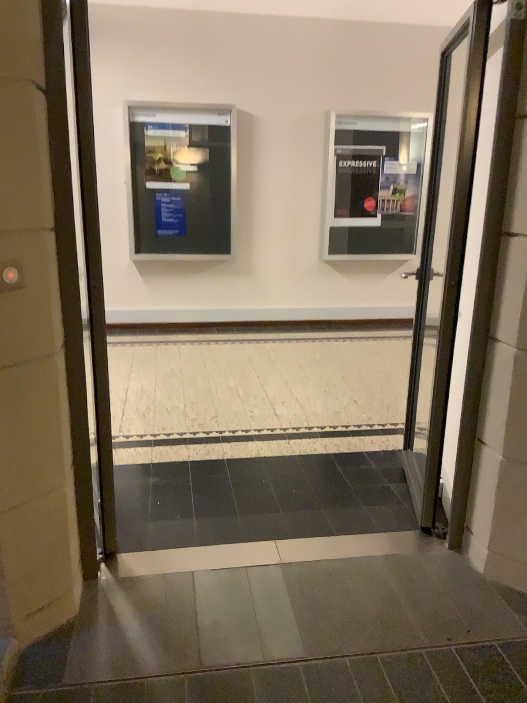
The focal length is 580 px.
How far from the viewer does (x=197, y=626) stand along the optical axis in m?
1.97

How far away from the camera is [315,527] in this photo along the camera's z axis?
8.43 ft

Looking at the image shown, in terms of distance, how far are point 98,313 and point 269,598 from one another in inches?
47.2

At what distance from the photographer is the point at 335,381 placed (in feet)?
14.7

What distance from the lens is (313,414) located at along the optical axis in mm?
3855

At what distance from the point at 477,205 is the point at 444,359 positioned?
0.63m

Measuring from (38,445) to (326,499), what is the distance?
1495mm

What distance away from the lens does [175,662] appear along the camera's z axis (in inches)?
71.7

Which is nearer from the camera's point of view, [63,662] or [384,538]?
[63,662]

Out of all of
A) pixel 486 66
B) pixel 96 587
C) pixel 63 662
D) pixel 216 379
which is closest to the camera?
pixel 63 662

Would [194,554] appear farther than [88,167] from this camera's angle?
Yes

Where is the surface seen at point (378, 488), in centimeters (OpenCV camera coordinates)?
(59, 73, 293)

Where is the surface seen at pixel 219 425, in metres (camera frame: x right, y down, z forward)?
(-0.27, 0.51, 3.64)

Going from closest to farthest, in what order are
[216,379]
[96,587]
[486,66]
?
[486,66] < [96,587] < [216,379]

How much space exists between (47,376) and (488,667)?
1667mm

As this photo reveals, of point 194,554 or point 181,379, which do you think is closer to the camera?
point 194,554

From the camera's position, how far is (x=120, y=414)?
12.5ft

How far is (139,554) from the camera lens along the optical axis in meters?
2.34

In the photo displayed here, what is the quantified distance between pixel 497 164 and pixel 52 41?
4.90ft

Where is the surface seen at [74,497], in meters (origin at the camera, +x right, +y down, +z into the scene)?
(-0.66, 0.54, 2.05)

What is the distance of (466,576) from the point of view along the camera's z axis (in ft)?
7.35

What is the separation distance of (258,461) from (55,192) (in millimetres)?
1890

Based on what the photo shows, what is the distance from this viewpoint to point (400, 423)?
3.72 m
